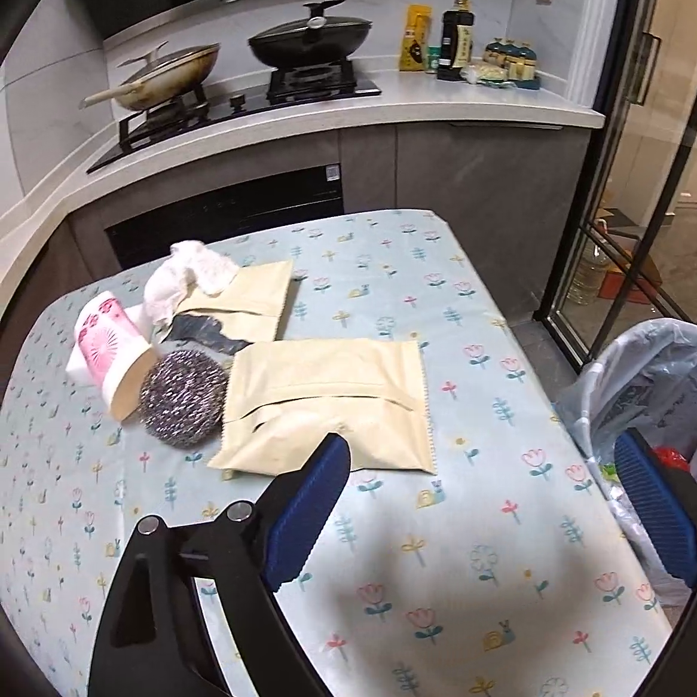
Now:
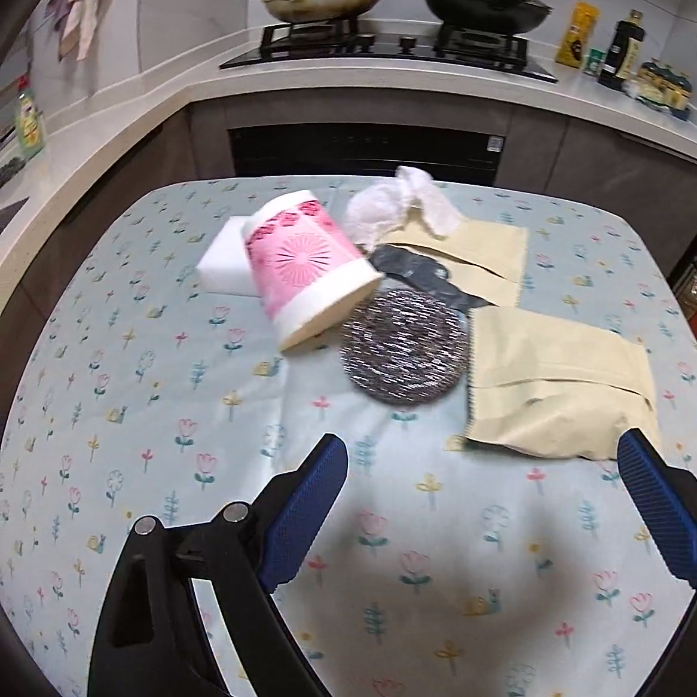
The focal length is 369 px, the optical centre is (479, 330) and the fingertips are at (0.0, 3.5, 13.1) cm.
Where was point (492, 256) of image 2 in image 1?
[255, 298]
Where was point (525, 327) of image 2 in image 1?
[267, 359]
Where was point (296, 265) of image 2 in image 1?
[100, 355]
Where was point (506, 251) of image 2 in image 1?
[269, 289]
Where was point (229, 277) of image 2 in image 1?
[82, 374]
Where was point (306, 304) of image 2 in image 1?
[110, 385]
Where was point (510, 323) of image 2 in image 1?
[257, 357]
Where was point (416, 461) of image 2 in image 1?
[202, 492]
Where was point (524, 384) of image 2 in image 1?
[256, 411]
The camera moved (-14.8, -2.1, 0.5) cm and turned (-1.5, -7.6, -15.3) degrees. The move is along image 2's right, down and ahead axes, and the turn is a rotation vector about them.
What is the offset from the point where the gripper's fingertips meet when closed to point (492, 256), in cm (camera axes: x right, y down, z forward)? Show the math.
In image 1: (255, 298)
Lens distortion: too large to triangulate
Depth by eye ≈ 28.7 cm
Right of the camera = (x − centre x) × depth / focal length = (492 − 479) × 28.7 / 369 = 1.0 cm
Down from the camera = (y − centre y) × depth / focal length = (256 − 330) × 28.7 / 369 = -5.8 cm
From the fingertips = (right, down, depth) − fingertips = (1.0, -5.8, 28.7) − (0.0, 3.5, 13.1) = (1.0, -9.3, 15.6) cm
Is that point where the fingertips would close? no
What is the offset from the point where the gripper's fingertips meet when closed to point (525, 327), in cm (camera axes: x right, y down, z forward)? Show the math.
In image 1: (267, 359)
Lens distortion: too large to triangulate
Depth by eye ≈ 24.4 cm
Right of the camera = (x − centre x) × depth / focal length = (525 − 479) × 24.4 / 369 = 3.0 cm
Down from the camera = (y − centre y) × depth / focal length = (327 − 330) × 24.4 / 369 = -0.2 cm
From the fingertips = (right, down, depth) − fingertips = (3.0, -0.2, 24.4) − (0.0, 3.5, 13.1) = (3.0, -3.7, 11.3) cm
Is that point where the fingertips would close? no
